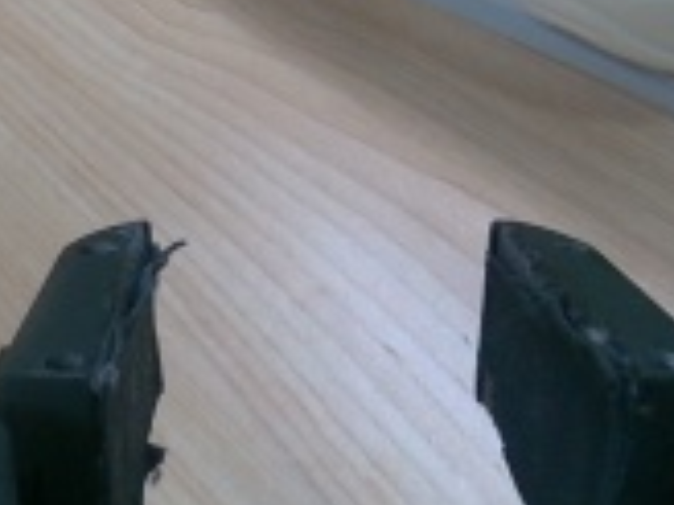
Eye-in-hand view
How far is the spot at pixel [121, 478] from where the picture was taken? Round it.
around 0.08 m
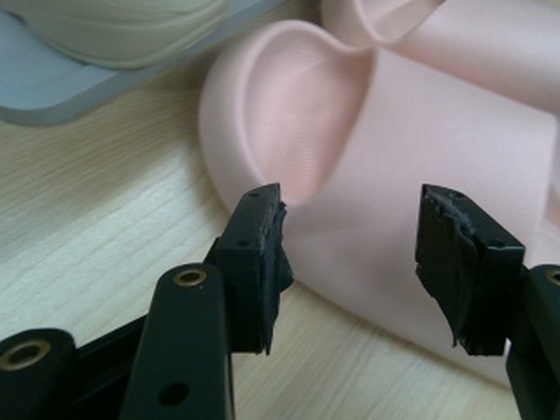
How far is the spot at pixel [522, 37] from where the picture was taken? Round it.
around 0.17 m
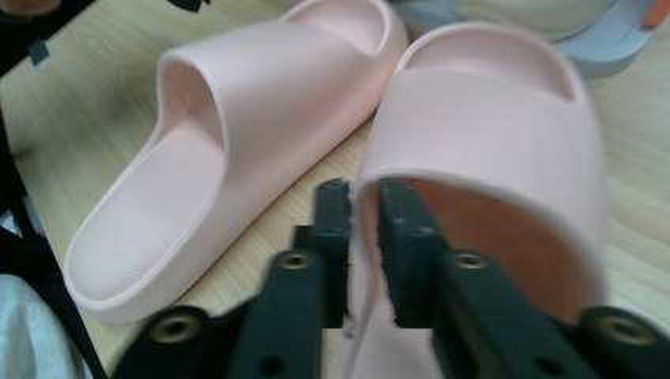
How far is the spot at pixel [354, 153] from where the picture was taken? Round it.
around 0.21 m
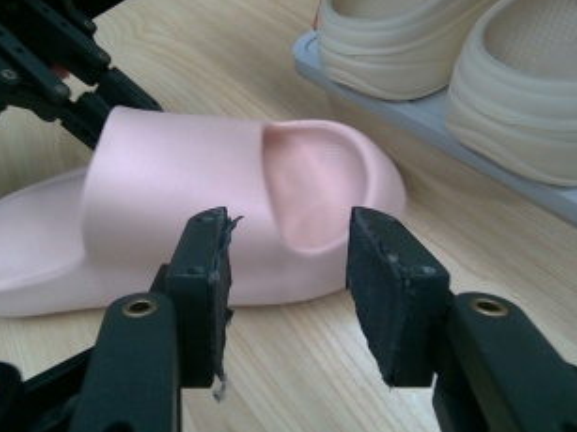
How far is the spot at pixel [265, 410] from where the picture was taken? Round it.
around 0.17 m
